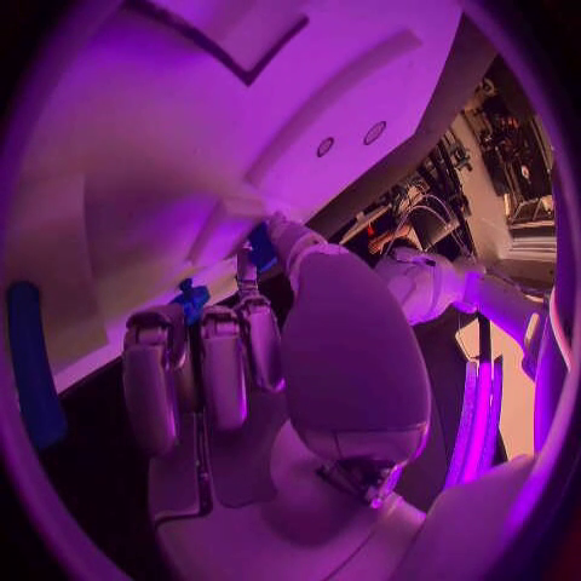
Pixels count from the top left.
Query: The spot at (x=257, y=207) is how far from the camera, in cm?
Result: approximately 10.5 centimeters
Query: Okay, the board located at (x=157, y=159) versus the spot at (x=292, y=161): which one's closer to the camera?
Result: the board located at (x=157, y=159)
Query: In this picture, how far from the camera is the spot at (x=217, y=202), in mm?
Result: approximately 82 millimeters
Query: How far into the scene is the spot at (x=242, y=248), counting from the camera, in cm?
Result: approximately 13.6 centimeters
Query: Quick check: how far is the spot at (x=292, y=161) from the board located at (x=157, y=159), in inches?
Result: approximately 2.7 inches
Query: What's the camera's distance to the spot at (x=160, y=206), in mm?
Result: approximately 57 millimeters
